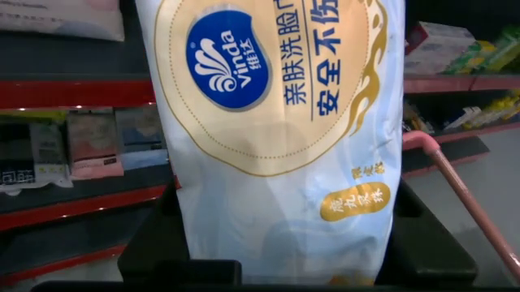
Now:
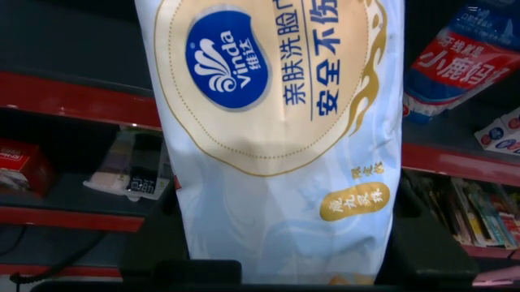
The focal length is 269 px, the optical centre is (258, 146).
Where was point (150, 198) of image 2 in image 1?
[32, 187]
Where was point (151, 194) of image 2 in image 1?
[32, 182]
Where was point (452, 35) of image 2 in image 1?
out of view
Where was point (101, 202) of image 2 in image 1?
out of view
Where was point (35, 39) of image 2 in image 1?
out of view
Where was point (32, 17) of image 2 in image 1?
out of view
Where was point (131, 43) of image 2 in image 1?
out of view
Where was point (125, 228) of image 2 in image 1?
[15, 224]
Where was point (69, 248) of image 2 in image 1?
out of view
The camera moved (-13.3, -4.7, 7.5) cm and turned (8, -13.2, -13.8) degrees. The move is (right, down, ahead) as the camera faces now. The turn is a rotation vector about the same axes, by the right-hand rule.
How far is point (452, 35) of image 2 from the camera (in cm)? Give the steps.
Same point in image 1: out of view, so can't triangulate
Estimated depth ~ 33.6 cm
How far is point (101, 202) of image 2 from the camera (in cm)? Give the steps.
Same point in image 1: out of view, so can't triangulate
Estimated depth ~ 63.7 cm
